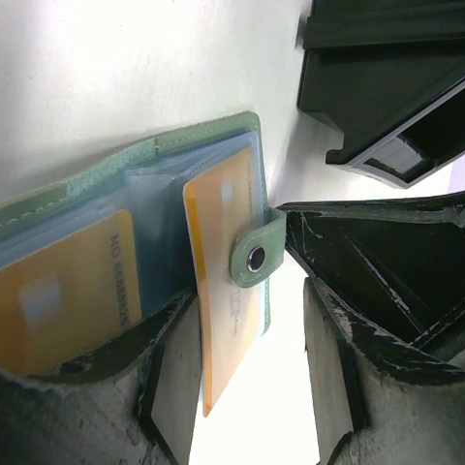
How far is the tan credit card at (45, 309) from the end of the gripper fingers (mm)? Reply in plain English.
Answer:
Straight-line range from the fingertips to the tan credit card at (45, 309): 74 mm.
